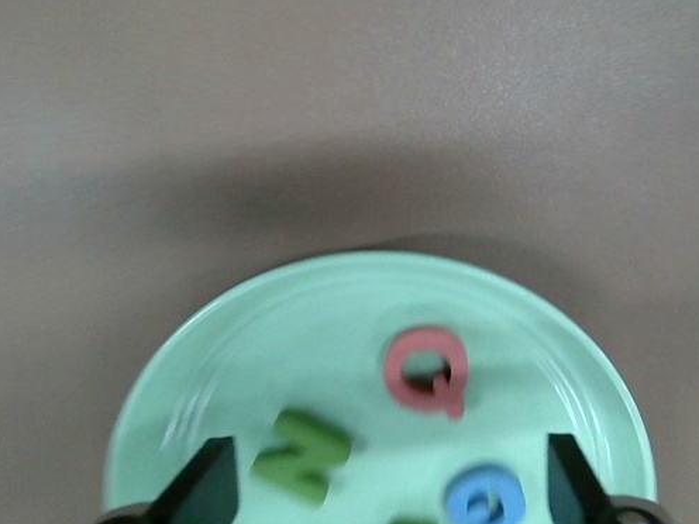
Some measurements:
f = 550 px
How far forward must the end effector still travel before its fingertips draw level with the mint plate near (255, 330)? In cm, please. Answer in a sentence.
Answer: Counting only the direction the gripper points, the mint plate near (255, 330) is ahead of the jaw tips by 4.3 centimeters.
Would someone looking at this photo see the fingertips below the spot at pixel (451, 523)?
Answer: No.
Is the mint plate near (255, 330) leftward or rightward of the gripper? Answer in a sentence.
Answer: Horizontally, the mint plate near (255, 330) is offset from the gripper to the left.
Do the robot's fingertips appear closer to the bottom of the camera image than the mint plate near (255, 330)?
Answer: Yes.
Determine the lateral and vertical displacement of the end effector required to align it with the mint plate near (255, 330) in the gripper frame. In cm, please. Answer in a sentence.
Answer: The in-plane displacement from the gripper axis to the mint plate near (255, 330) amounts to 5.3 centimeters left and 2.4 centimeters up.
